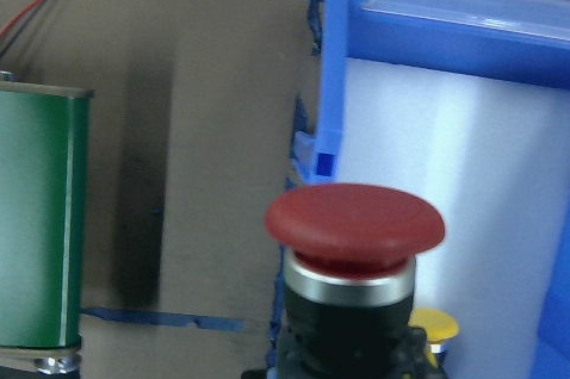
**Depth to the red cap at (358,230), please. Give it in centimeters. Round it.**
About 12 centimeters.

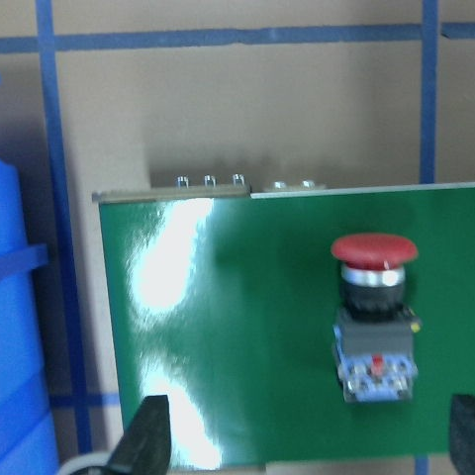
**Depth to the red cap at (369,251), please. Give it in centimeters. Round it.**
About 22 centimeters.

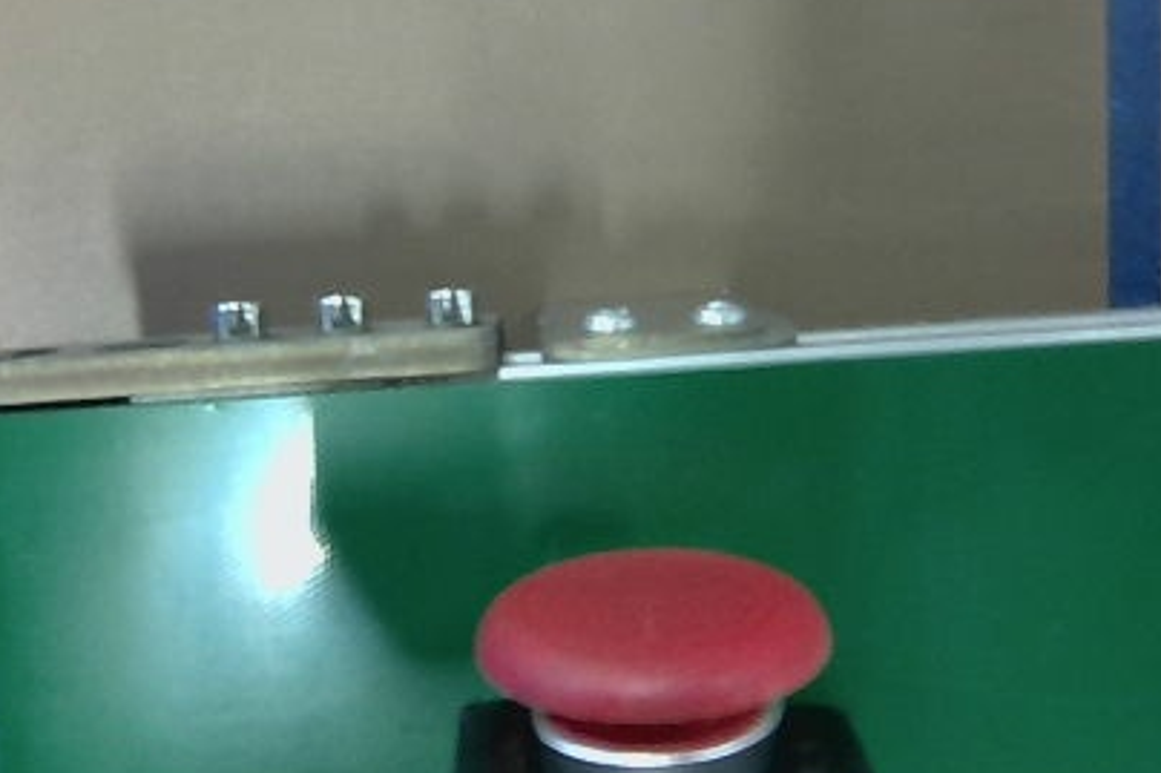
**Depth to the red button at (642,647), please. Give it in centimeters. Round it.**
About 15 centimeters.

